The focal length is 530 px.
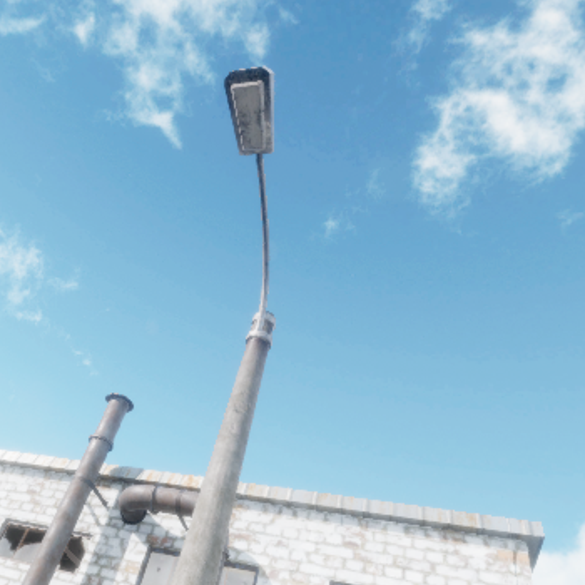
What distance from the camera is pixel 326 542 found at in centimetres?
1278

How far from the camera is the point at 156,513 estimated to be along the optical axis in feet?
42.1

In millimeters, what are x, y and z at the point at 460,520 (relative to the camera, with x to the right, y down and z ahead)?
(3580, 5176, 12684)

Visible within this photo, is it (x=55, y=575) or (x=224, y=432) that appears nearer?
(x=224, y=432)

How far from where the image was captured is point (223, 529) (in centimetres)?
431

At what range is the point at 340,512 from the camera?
13209 millimetres

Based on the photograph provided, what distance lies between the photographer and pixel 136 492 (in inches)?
504

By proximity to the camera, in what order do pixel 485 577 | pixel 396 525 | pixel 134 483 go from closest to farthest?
pixel 485 577
pixel 396 525
pixel 134 483

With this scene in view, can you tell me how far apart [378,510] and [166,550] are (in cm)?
528

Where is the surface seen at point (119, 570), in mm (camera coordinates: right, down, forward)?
(-4321, 6970, 12575)

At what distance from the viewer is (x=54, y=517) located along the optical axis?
1248 centimetres

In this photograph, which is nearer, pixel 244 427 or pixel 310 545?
pixel 244 427

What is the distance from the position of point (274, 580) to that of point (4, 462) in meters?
8.97

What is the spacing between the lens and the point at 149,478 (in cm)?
1411

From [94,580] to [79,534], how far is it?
146 centimetres

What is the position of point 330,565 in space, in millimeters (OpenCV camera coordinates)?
(734, 6284, 12371)

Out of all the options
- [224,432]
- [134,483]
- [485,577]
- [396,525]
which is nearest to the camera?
[224,432]

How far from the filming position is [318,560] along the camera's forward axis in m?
12.5

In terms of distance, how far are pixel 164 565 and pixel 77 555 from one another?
3.19 m

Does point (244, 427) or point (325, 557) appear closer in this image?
point (244, 427)

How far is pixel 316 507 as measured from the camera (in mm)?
13263

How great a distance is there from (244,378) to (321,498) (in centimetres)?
907

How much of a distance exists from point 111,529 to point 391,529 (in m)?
7.05
